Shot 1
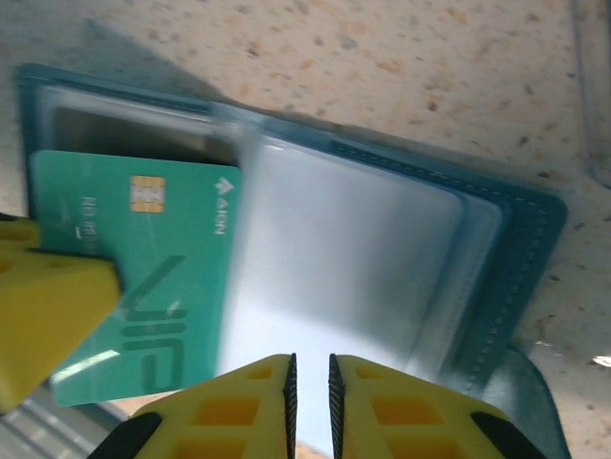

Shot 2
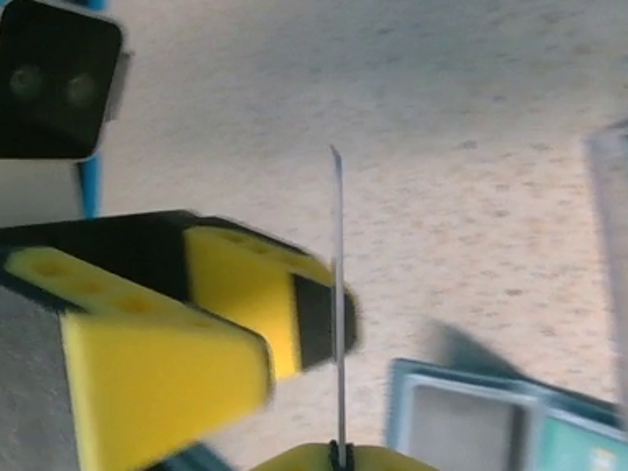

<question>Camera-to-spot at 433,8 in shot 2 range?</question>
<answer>32.9 cm</answer>
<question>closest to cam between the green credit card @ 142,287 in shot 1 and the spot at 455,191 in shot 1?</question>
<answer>The spot at 455,191 in shot 1</answer>
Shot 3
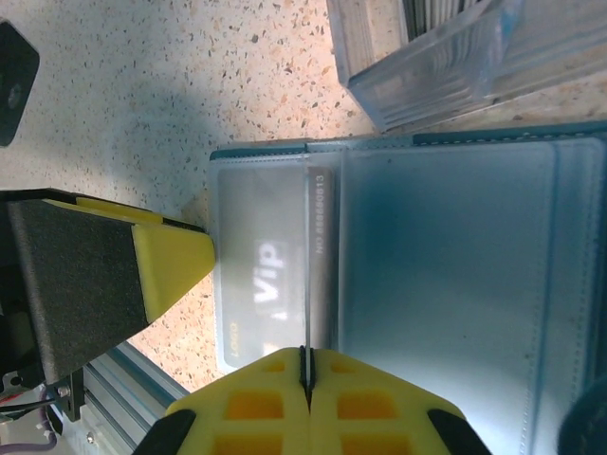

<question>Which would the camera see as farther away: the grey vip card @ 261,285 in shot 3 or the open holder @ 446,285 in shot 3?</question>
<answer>The grey vip card</answer>
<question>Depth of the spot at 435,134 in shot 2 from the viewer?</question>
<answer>33.0 cm</answer>
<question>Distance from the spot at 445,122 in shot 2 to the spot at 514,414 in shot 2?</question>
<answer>14.4 cm</answer>
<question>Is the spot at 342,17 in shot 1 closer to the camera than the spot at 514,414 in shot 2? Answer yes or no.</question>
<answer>Yes</answer>
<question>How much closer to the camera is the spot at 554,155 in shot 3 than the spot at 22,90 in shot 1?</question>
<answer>2.2 cm</answer>
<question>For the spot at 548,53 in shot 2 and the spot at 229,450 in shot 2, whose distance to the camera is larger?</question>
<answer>The spot at 229,450 in shot 2</answer>
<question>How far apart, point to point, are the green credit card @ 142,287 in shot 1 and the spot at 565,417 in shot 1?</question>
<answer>12.5 cm</answer>
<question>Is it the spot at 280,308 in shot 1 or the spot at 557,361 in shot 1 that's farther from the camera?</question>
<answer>The spot at 280,308 in shot 1</answer>
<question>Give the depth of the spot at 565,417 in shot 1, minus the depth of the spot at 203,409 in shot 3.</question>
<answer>3.3 cm</answer>
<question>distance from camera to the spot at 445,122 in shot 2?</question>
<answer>32.4 cm</answer>
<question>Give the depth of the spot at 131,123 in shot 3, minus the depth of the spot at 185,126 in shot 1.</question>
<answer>11.5 cm</answer>
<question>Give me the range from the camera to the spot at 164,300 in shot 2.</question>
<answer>13.9 cm</answer>
